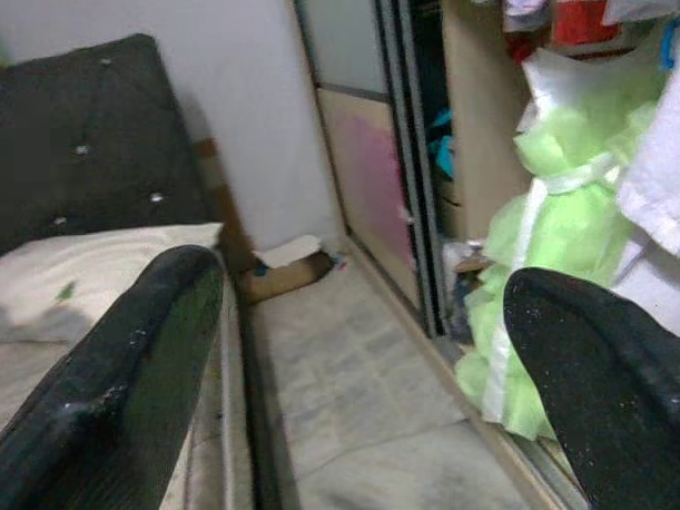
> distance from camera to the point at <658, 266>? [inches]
18.9 inches
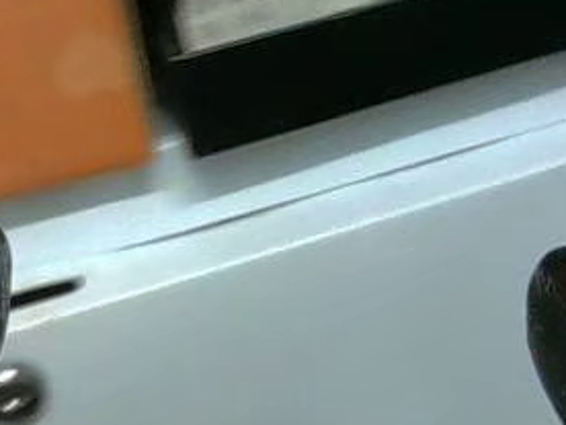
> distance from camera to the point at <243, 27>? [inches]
9.2 inches
